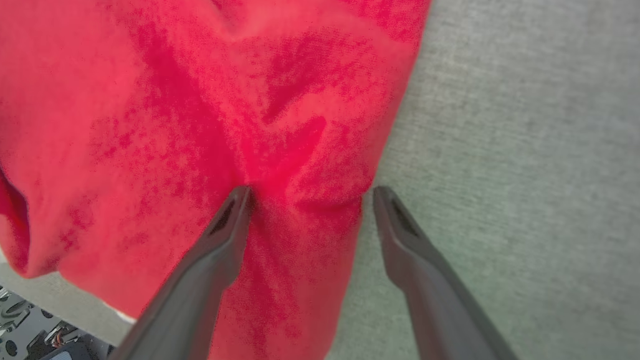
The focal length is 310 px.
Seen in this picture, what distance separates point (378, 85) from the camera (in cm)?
10.1

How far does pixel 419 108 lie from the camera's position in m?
0.11

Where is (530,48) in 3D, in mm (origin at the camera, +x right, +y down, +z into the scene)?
(68, -43, 99)

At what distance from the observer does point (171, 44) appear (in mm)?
113

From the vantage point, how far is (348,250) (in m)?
0.12

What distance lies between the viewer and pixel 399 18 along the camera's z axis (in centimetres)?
10.1

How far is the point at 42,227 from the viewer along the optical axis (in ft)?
0.42

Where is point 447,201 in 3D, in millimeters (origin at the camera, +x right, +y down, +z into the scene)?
(45, 8, 109)

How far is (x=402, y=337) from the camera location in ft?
0.39

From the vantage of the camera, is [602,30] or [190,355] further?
[602,30]

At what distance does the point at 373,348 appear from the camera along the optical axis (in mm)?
123

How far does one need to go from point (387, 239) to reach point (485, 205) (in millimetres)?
43

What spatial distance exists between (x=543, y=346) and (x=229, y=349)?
0.12m

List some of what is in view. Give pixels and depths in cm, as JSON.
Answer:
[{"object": "red garment", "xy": [158, 81], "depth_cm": 11.6}]

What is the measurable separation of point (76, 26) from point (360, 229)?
0.469 ft

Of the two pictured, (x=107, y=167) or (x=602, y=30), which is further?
(x=107, y=167)

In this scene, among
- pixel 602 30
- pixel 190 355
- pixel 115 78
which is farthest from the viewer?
pixel 115 78

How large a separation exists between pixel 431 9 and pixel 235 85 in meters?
0.07
